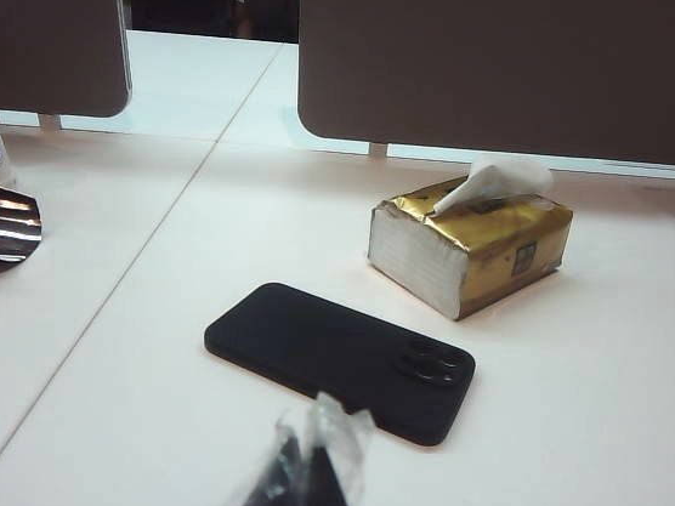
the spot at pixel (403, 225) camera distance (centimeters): 41.0
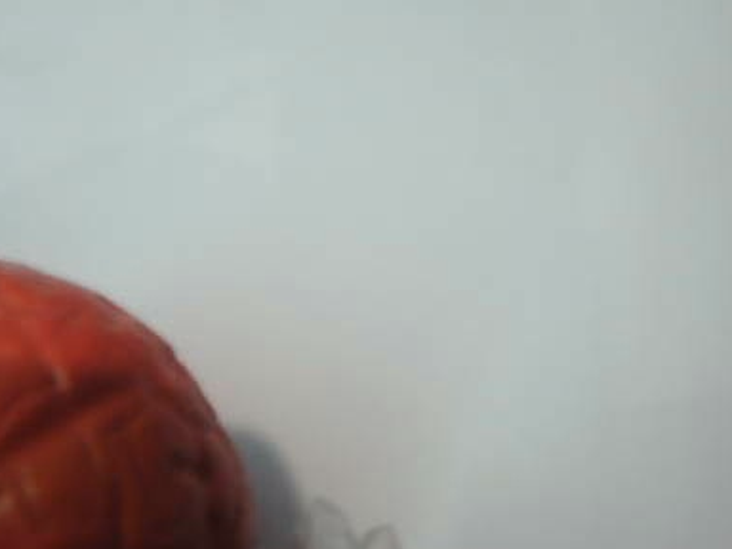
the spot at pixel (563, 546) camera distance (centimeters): 15.7
